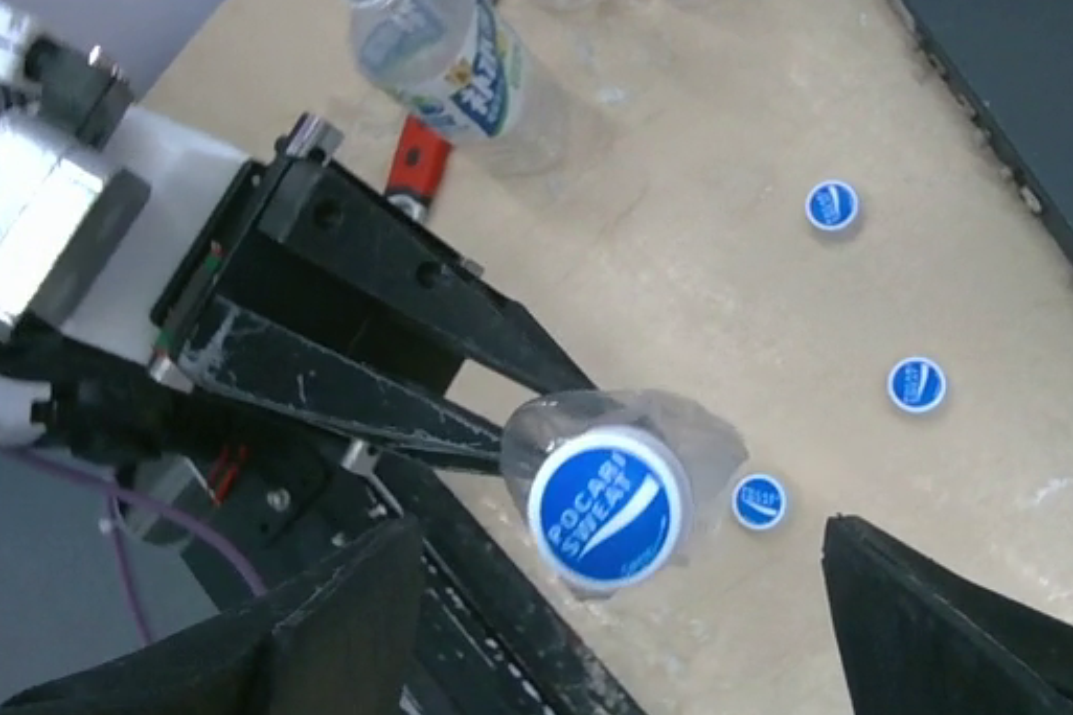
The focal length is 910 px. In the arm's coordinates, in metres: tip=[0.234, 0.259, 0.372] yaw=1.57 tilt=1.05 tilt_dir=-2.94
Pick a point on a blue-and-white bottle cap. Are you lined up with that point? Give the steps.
Blue-and-white bottle cap: pixel (611, 486)
Spot straight below the gripper: (657, 541)
Error right in the image ≈ -0.008 m
Error up in the image ≈ 0.010 m
Image right, in the arm's axes = (cos(yaw), sin(yaw)) = (cos(1.57), sin(1.57)) = (0.001, 1.000)
Image up, in the arm's axes = (-sin(yaw), cos(yaw)) = (-1.000, 0.001)
Move = error right × image right + error up × image up = -0.008 × (0.001, 1.000) + 0.010 × (-1.000, 0.001) = (-0.010, -0.008) m
Target = tip + move = (0.234, 0.259) + (-0.010, -0.008) = (0.224, 0.251) m
Distance to move = √((-0.010)² + (-0.008)²) = 0.013 m
Lined up (within 0.02 m)? 0.013 < 0.02, so yes
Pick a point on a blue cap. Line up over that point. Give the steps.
Blue cap: pixel (760, 492)
Spot straight below the gripper: (657, 541)
Error right in the image ≈ -0.040 m (as if seen from straight overhead; perspective puts the point's pixel right of the landing spot)
Error up in the image ≈ 0.038 m
Image right, in the arm's axes = (cos(yaw), sin(yaw)) = (cos(1.57), sin(1.57)) = (0.001, 1.000)
Image up, in the arm's axes = (-sin(yaw), cos(yaw)) = (-1.000, 0.001)
Move = error right × image right + error up × image up = -0.040 × (0.001, 1.000) + 0.038 × (-1.000, 0.001) = (-0.038, -0.040) m
Target = tip + move = (0.234, 0.259) + (-0.038, -0.040) = (0.196, 0.219) m
Distance to move = √((-0.038)² + (-0.040)²) = 0.055 m
Lined up before moving (within 0.02 m)? 0.055 ≥ 0.02, so no
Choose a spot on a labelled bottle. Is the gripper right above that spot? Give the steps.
Labelled bottle: pixel (440, 53)
Spot straight below the gripper: (657, 541)
Error right in the image ≈ -0.166 m
Error up in the image ≈ 0.246 m
Image right, in the arm's axes = (cos(yaw), sin(yaw)) = (cos(1.57), sin(1.57)) = (0.001, 1.000)
Image up, in the arm's axes = (-sin(yaw), cos(yaw)) = (-1.000, 0.001)
Move = error right × image right + error up × image up = -0.166 × (0.001, 1.000) + 0.246 × (-1.000, 0.001) = (-0.246, -0.166) m
Target = tip + move = (0.234, 0.259) + (-0.246, -0.166) = (-0.012, 0.093) m
Distance to move = √((-0.246)² + (-0.166)²) = 0.297 m
Lined up (within 0.02 m)? 0.297 ≥ 0.02, so no
